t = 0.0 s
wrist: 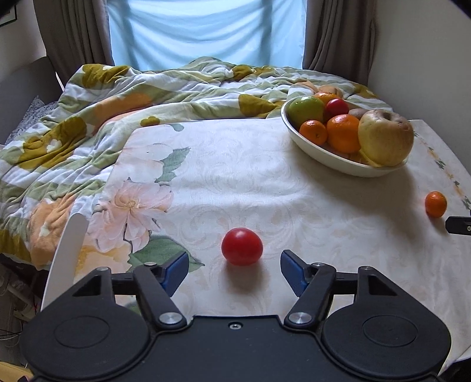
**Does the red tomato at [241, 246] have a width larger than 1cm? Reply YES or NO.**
YES

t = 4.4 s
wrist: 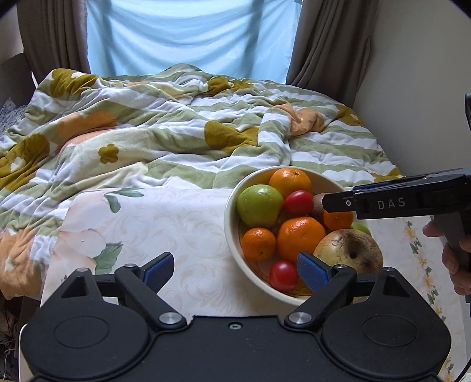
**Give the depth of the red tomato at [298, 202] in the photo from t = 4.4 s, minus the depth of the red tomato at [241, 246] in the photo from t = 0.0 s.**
7.2cm

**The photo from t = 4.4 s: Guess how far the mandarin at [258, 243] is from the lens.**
~21.8cm

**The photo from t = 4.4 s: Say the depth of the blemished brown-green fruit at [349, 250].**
~17.0cm

